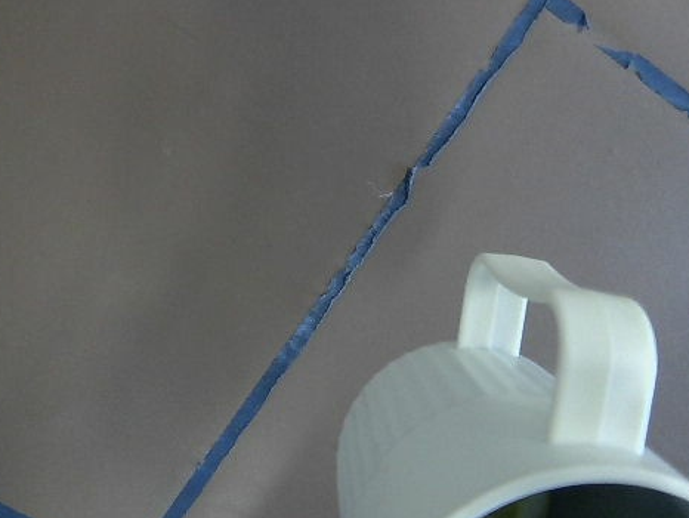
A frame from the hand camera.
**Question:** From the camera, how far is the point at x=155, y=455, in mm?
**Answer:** It's roughly 386 mm from the lens.

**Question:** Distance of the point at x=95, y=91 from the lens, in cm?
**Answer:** It's about 32.7 cm away.

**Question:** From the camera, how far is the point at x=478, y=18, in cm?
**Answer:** The point at x=478, y=18 sits about 33.9 cm away.

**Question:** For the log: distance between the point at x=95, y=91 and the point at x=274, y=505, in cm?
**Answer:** About 25.0 cm, straight-line.

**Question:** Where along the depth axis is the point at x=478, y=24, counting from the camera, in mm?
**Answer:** Maybe 340 mm.

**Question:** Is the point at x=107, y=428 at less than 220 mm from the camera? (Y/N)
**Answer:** N

